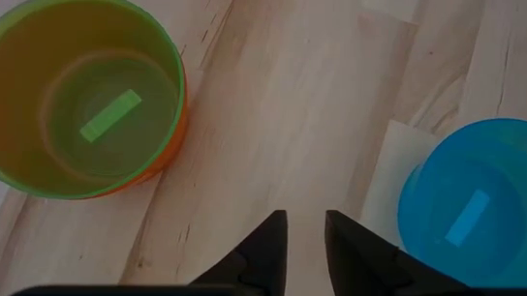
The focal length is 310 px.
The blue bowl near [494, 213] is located nineteen centimetres from the end effector's fingertips.
